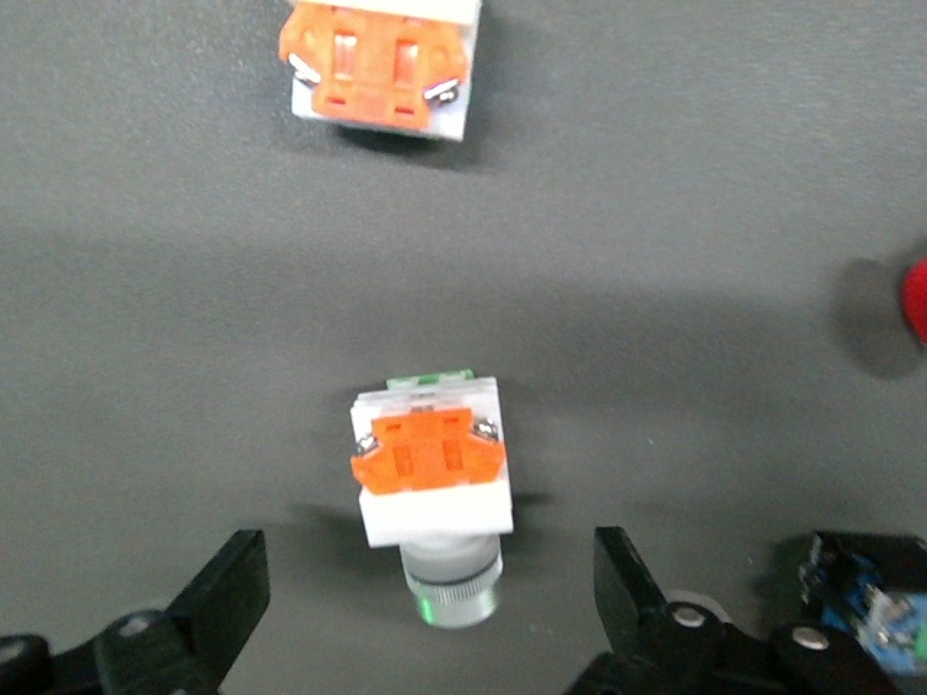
### I'd like to know the width of the orange block seen at (429,449). Measure in inches.
roughly 0.7in

### What does the orange block seen at (429,449) measure lengthwise (inches)?
roughly 1.4in

